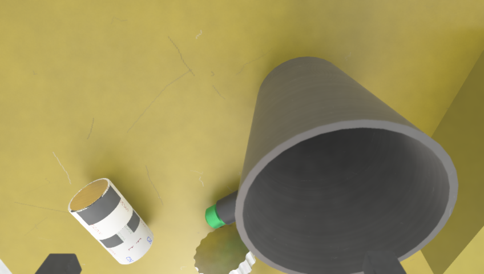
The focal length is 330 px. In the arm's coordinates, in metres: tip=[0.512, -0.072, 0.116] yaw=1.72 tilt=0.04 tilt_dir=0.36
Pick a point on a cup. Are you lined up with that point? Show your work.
Cup: pixel (337, 174)
Where the gripper would land: (229, 114)
Error right in the picture: about 0.064 m
Error up in the picture: about -0.019 m
Picture right, in the arm's axes = (cos(yaw), sin(yaw)) = (cos(1.72), sin(1.72)) = (-0.149, 0.989)
Picture up, in the arm's axes = (-sin(yaw), cos(yaw)) = (-0.989, -0.149)
Move = error right * picture right + error up * picture up = 0.064 * (-0.149, 0.989) + (-0.019) * (-0.989, -0.149) = (0.009, 0.066) m
Target = tip + move = (0.512, -0.072) + (0.009, 0.066) = (0.521, -0.006) m
Length of the move = sqrt(0.009^2 + 0.066^2) = 0.067 m
Lined up (within 0.02 m)? 0.067 >= 0.02, so no
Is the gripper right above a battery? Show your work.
Battery: pixel (112, 221)
Where the gripper would land: (229, 114)
Error right in the picture: about -0.084 m
Error up in the picture: about -0.068 m
Picture right, in the arm's axes = (cos(yaw), sin(yaw)) = (cos(1.72), sin(1.72)) = (-0.149, 0.989)
Picture up, in the arm's axes = (-sin(yaw), cos(yaw)) = (-0.989, -0.149)
Move = error right * picture right + error up * picture up = -0.084 * (-0.149, 0.989) + (-0.068) * (-0.989, -0.149) = (0.080, -0.073) m
Target = tip + move = (0.512, -0.072) + (0.080, -0.073) = (0.592, -0.145) m
Length of the move = sqrt(0.080^2 + (-0.073)^2) = 0.108 m
Lined up (within 0.02 m)? 0.108 >= 0.02, so no
